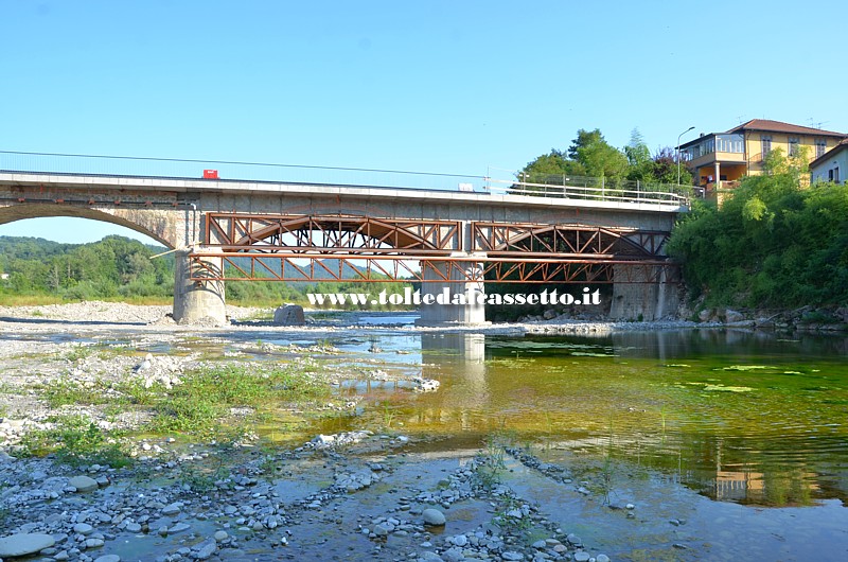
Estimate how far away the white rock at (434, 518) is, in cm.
518.8
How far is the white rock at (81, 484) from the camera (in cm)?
585.5
